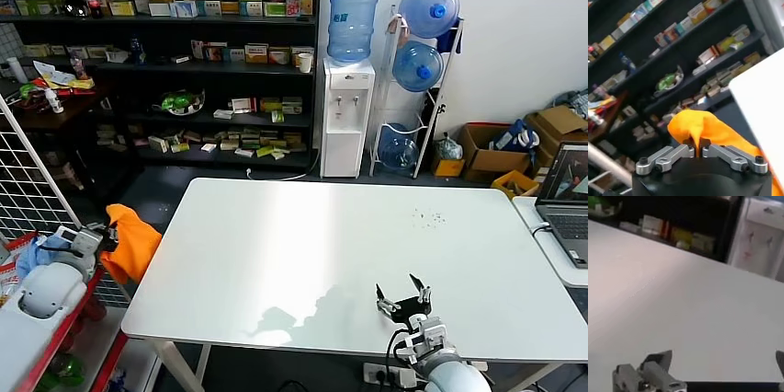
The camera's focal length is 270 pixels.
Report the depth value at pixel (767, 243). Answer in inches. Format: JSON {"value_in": 59.1}
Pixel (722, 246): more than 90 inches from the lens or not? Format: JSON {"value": false}
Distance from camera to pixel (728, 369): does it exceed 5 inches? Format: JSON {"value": true}
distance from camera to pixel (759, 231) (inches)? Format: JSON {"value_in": 58.2}
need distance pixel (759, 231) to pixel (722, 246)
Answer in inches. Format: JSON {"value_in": 11.1}
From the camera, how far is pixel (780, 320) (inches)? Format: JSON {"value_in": 18.0}
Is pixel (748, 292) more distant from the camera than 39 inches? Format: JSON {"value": false}
